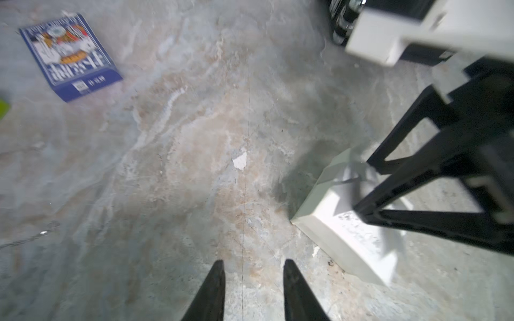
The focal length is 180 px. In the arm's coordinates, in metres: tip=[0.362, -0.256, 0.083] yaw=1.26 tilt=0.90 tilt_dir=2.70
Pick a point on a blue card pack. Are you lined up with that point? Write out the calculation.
Blue card pack: pixel (71, 56)
Going straight down, the gripper lands at: (241, 259)
Gap right in the picture ≈ -0.181 m
Gap up in the picture ≈ 0.178 m
Picture right, in the arm's axes = (cos(yaw), sin(yaw)) = (cos(1.26), sin(1.26)) = (0.306, 0.952)
Picture up, in the arm's axes = (-sin(yaw), cos(yaw)) = (-0.952, 0.306)
Move = gap right · picture right + gap up · picture up = -0.181 · (0.306, 0.952) + 0.178 · (-0.952, 0.306) = (-0.225, -0.118) m
Target = tip + move = (0.362, -0.256) + (-0.225, -0.118) = (0.137, -0.374) m
Length of the move = √((-0.225)² + (-0.118)²) = 0.254 m
Lined up (within 0.02 m)? 0.254 ≥ 0.02, so no
